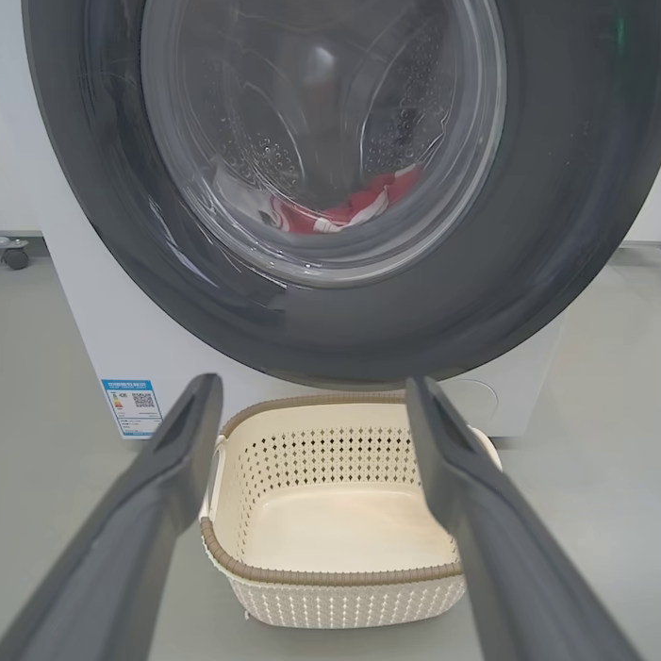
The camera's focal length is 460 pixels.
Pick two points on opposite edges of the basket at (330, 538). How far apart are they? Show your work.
Real size ≈ 22.4 cm
Edges: (308, 397), (344, 627)
Size in the image = √((344 − 308)² + (627 − 397)²) = 233 px
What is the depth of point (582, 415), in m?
0.683
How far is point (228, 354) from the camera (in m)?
0.431
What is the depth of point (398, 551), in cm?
49.9
